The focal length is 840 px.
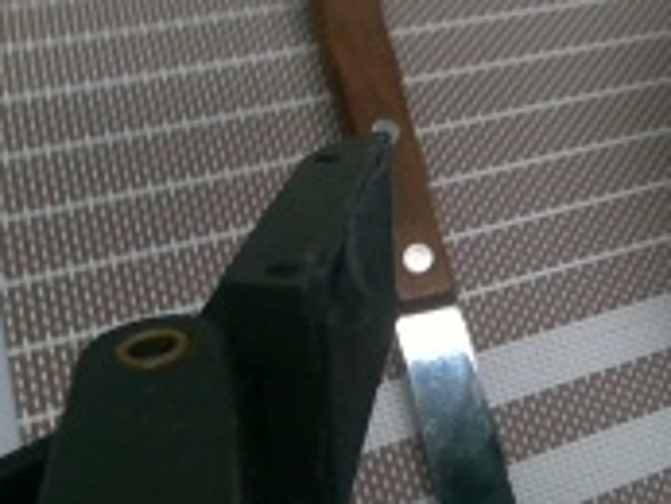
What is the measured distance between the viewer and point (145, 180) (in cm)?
18.1

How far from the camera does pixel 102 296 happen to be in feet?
0.566

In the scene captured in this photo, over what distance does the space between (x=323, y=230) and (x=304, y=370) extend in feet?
0.046

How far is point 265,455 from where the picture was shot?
8.3 centimetres

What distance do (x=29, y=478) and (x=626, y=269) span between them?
136 millimetres

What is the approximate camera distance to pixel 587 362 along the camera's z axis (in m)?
0.172

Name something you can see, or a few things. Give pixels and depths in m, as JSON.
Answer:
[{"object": "brown wooden handle", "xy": [362, 48], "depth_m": 0.183}]

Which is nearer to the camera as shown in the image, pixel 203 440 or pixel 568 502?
pixel 203 440

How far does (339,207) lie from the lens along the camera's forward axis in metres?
0.089

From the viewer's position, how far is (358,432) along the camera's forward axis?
0.090 meters

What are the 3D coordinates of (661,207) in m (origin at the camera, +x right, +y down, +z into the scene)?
(0.075, -0.010, 0.185)

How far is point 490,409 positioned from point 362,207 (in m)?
0.090

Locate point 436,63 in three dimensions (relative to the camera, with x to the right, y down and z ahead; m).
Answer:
(0.024, -0.044, 0.194)

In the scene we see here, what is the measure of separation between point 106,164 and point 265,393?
4.41 inches

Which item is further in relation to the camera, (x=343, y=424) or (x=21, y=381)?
(x=21, y=381)

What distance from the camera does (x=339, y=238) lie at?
8.3 centimetres

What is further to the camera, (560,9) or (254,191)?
(560,9)

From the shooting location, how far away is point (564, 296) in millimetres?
177
